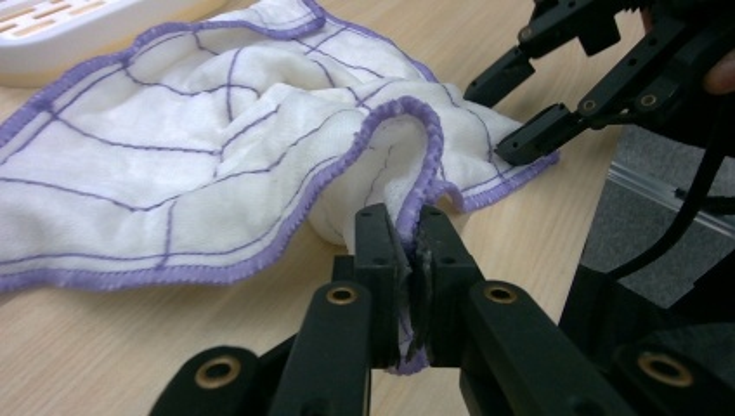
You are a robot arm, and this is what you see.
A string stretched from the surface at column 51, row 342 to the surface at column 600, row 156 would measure 11.3 inches.
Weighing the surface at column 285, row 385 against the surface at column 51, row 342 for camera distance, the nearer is the surface at column 285, row 385.
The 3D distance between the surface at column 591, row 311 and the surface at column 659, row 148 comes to 50.6 inches.
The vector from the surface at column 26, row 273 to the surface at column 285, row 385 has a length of 5.7 inches.
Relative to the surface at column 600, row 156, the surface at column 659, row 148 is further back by 39.3 inches.
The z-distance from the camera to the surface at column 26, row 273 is 5.4 inches.
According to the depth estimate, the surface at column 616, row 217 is 41.1 inches from the camera.
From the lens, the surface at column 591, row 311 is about 10.4 inches away.
